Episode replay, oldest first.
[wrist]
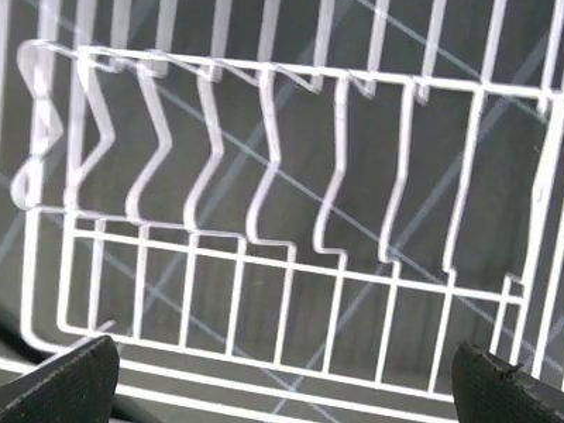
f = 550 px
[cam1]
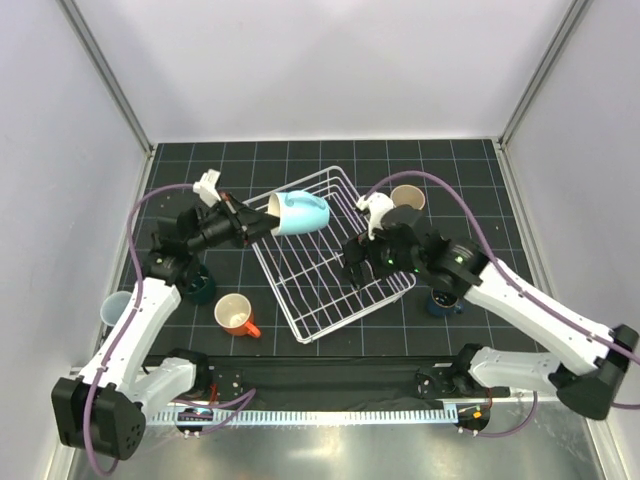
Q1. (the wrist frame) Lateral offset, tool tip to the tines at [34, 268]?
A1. Left by 17.2 centimeters.

